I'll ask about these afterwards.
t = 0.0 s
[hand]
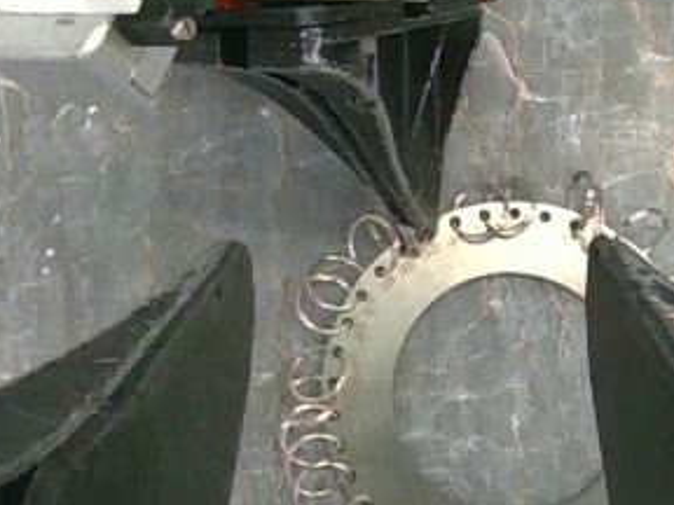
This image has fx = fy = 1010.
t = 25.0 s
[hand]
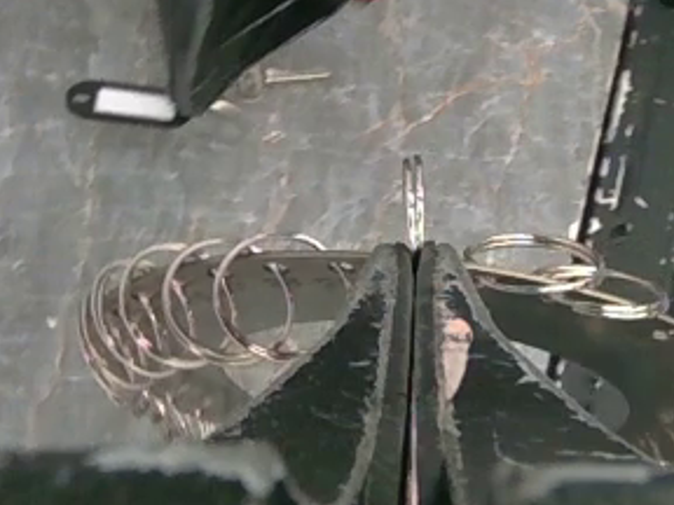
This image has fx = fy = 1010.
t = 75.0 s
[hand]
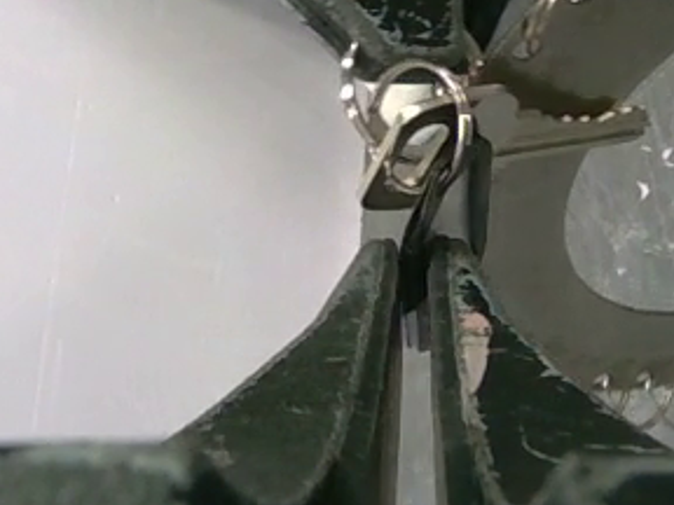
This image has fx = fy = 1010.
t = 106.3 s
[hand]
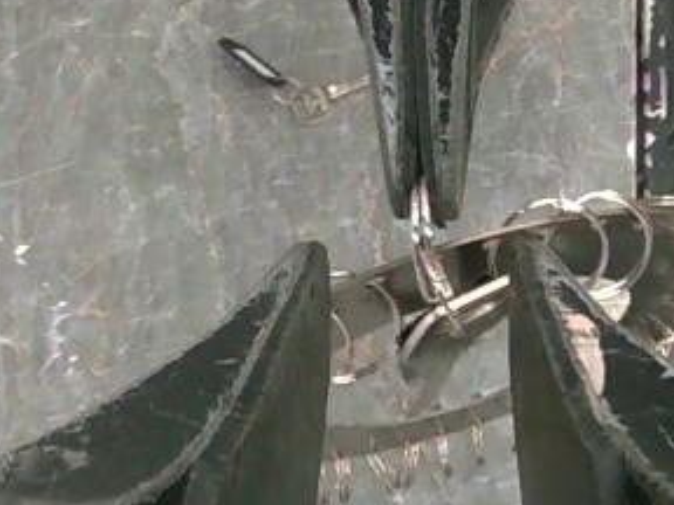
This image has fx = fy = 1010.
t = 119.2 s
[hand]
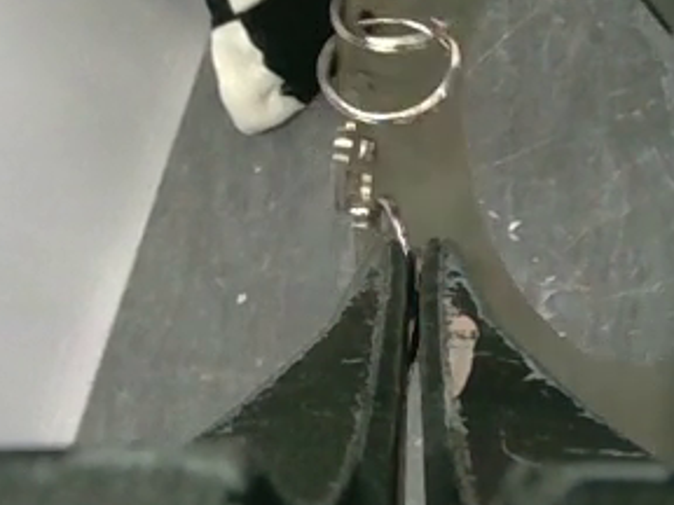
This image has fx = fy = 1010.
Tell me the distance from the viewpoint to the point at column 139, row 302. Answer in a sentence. The point at column 139, row 302 is at a depth of 78.8 cm.
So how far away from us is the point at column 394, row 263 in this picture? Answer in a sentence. The point at column 394, row 263 appears at a camera distance of 13.5 cm.
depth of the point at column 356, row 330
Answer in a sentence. The distance between the lens and the point at column 356, row 330 is 11.0 cm.
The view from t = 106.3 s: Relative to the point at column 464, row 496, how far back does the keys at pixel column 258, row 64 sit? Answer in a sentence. The depth gap between the point at column 464, row 496 and the farther keys at pixel column 258, row 64 is 8.7 cm.
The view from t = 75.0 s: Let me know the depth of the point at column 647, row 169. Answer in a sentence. The point at column 647, row 169 lies at roughly 53.3 cm from the camera.
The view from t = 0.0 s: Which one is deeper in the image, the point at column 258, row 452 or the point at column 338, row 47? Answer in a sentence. Of the point at column 338, row 47 and the point at column 258, row 452, the one sitting further away is the point at column 258, row 452.
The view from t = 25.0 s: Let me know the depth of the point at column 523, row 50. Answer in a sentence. From the lens, the point at column 523, row 50 is about 52.1 cm away.
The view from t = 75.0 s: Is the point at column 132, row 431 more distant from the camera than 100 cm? Nope
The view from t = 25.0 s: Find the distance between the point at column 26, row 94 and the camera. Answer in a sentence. The point at column 26, row 94 lies at roughly 49.0 cm from the camera.
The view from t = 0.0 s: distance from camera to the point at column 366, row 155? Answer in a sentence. The point at column 366, row 155 appears at a camera distance of 33.4 cm.
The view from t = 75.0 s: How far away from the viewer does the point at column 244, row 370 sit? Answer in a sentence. Along the camera's viewing axis, the point at column 244, row 370 is 83.3 cm out.
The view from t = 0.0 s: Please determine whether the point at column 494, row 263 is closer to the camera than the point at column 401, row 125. Nope
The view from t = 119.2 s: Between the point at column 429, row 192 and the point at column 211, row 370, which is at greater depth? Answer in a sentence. Out of the point at column 429, row 192 and the point at column 211, row 370, the one further from the camera is the point at column 211, row 370.
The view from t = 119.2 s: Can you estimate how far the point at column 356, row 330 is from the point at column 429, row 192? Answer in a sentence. Taking depth into account, the point at column 429, row 192 and the point at column 356, row 330 are 5.0 cm apart.
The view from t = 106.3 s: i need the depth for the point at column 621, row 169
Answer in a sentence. The distance between the lens and the point at column 621, row 169 is 51.6 cm.
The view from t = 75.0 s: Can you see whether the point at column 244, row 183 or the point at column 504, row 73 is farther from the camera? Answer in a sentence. Between the point at column 504, row 73 and the point at column 244, row 183, the one that lies farther from the camera is the point at column 244, row 183.
